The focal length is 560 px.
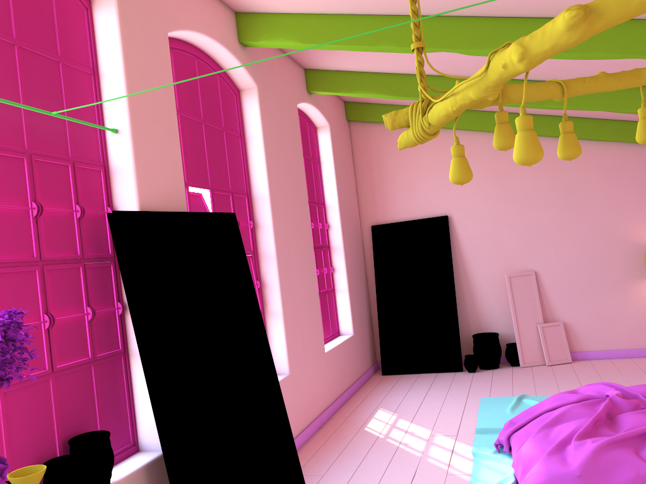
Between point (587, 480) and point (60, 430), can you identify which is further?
point (587, 480)

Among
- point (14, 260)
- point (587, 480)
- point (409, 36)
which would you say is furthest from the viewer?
point (409, 36)

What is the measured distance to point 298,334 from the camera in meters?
5.72

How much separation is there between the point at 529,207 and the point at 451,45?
3.93 meters

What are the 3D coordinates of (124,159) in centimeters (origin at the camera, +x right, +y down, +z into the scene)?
(-125, -56, 351)

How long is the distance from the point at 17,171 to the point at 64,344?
0.95m

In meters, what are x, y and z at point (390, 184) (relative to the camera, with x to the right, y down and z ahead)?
(1.02, -0.97, 8.45)

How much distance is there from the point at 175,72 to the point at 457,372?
5.46 metres

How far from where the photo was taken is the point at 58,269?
3.09m

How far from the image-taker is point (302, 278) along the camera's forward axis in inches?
236

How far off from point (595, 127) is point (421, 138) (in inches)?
231

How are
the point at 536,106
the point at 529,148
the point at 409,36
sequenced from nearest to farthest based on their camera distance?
the point at 529,148 → the point at 409,36 → the point at 536,106

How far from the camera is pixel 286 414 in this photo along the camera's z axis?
406 cm

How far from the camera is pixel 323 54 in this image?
242 inches

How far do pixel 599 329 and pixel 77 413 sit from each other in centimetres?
680

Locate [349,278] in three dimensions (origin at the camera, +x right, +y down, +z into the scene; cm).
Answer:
(36, 42, 768)

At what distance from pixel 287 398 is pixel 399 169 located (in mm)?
4335

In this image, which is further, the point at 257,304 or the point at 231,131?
the point at 231,131

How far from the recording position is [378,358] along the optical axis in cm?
857

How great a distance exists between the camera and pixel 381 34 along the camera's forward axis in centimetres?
472

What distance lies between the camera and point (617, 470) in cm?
343

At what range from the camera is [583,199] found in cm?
762

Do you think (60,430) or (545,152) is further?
(545,152)
